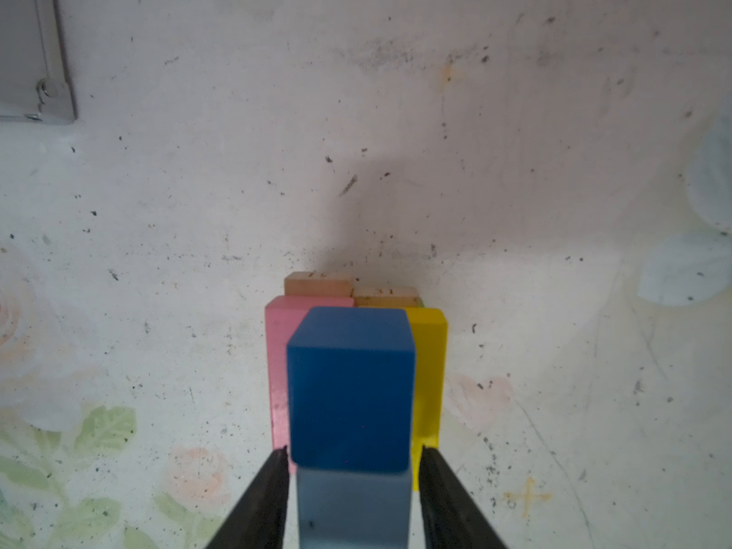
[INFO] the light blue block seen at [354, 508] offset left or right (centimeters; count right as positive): 0.1
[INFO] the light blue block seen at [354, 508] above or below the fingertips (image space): below
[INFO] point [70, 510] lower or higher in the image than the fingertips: lower
